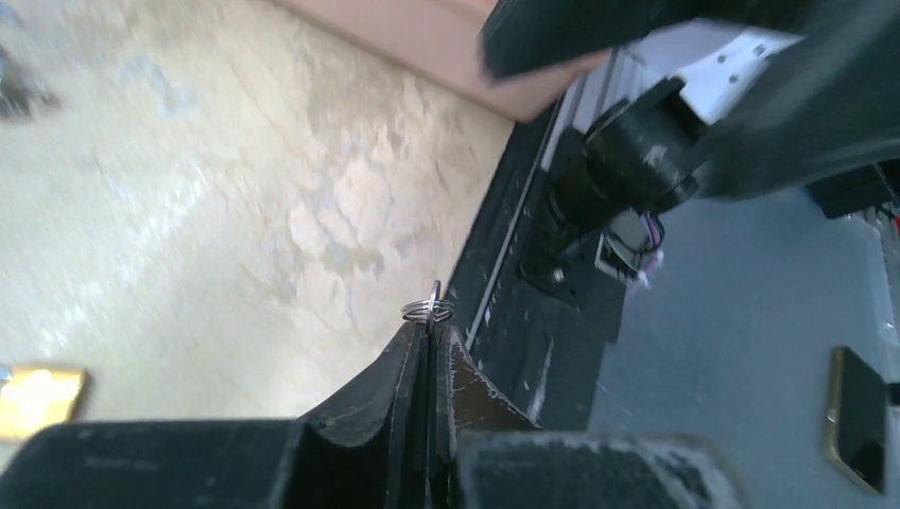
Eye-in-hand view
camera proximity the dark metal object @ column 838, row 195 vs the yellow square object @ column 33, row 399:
the yellow square object
